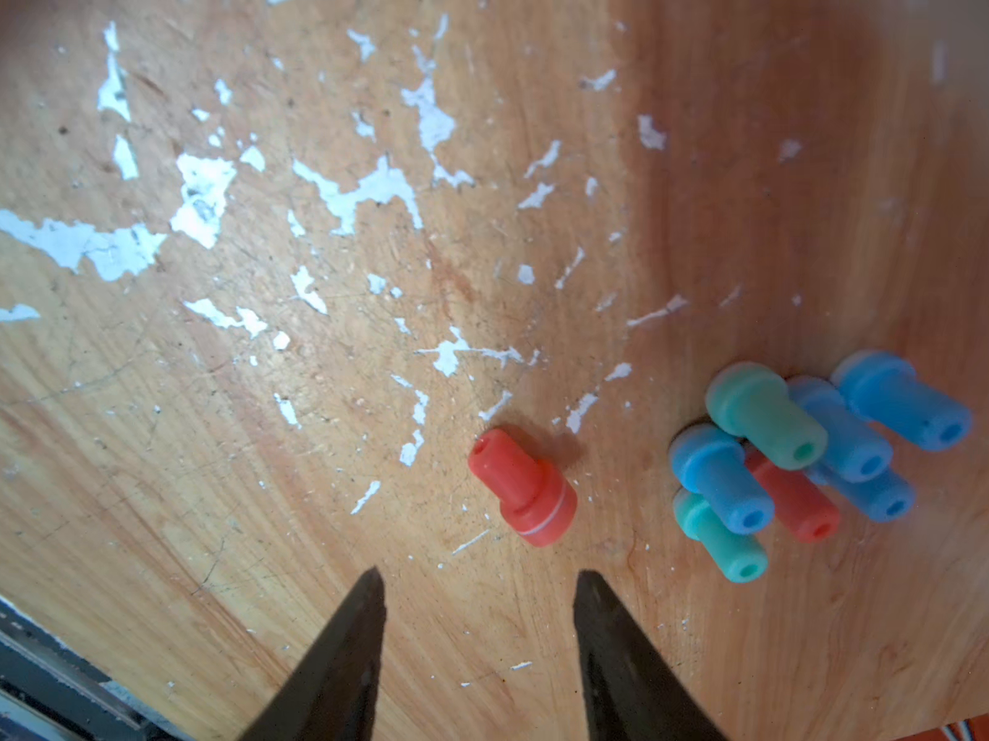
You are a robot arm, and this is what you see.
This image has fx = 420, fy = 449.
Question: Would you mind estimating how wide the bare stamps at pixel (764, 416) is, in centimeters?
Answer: About 2.2 centimeters.

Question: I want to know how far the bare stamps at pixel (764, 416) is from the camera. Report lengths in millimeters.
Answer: About 139 millimeters.

